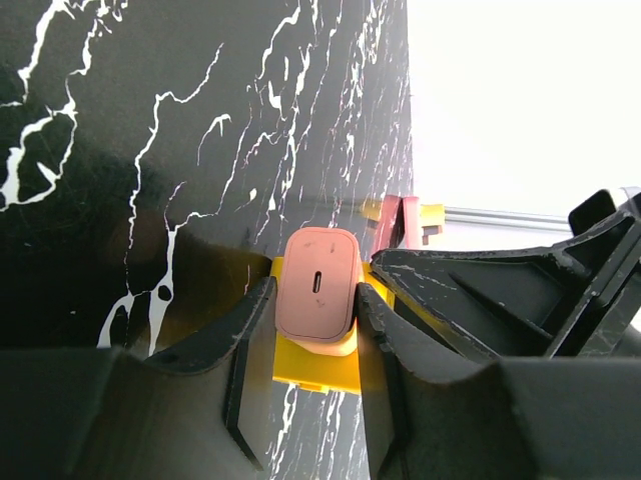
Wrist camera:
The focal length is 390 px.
| far object pixel column 394, row 157 vs pixel column 40, row 234 | pixel column 394, row 157 |
| camera depth of pixel column 496, row 146 (centimetres) | 73 |
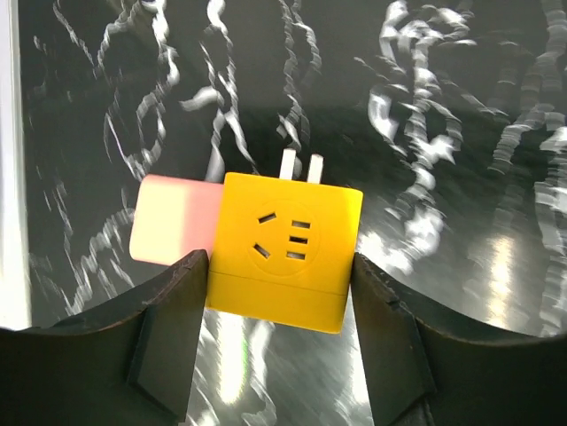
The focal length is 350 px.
| far object pixel column 493, row 235 vs pixel column 376, row 358 | pixel column 493, row 235 |
| camera depth of pixel column 237, row 206 (centimetres) | 14 |
